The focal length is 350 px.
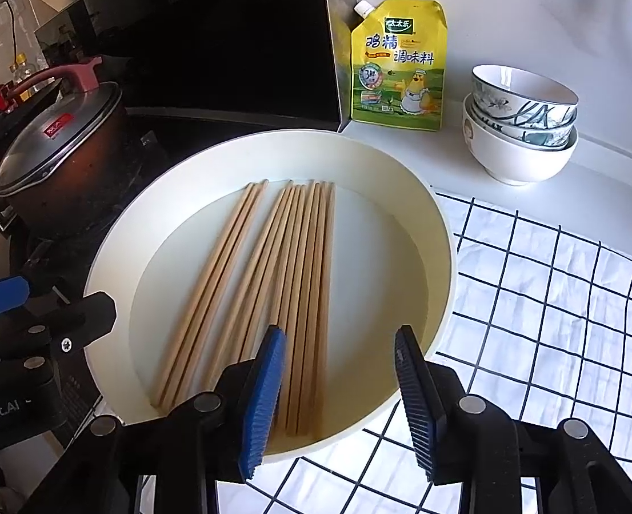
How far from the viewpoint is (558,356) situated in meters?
0.232

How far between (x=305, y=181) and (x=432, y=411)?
0.306 meters

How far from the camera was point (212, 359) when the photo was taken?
0.255m

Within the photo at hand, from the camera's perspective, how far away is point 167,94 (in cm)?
55.7

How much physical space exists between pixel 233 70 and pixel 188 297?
0.343 meters

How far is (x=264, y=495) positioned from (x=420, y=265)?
0.218 meters

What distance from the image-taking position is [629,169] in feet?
1.047

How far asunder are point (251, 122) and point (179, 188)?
226mm

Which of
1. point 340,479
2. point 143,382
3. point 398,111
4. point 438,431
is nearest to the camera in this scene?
point 438,431

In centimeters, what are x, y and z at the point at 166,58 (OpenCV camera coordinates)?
(-25.9, -33.4, 48.8)

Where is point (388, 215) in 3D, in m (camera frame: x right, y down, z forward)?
(0.066, -0.038, 0.315)

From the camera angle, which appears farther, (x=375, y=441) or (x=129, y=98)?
(x=129, y=98)

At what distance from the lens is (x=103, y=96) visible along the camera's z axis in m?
0.301

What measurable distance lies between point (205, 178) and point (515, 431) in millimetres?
345

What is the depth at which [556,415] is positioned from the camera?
204 mm

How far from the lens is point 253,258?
0.303m

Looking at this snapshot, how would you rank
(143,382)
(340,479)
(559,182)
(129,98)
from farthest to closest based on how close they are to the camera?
(129,98)
(559,182)
(143,382)
(340,479)

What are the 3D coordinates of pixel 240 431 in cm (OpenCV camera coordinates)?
(-1.8, 4.0, 7.2)

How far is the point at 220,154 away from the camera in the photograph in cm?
33.3

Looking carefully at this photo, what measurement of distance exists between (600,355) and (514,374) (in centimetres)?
9.3

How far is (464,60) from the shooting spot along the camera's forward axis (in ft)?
1.182

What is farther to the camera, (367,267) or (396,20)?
(396,20)

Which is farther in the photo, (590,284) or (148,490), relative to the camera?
(590,284)
